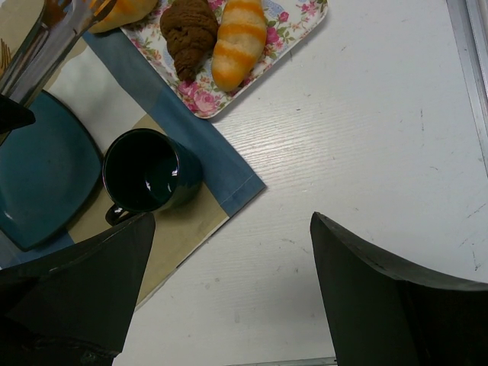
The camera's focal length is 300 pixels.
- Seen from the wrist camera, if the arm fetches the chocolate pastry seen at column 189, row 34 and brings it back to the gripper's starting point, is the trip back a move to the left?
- no
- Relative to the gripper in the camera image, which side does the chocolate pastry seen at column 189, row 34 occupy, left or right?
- left
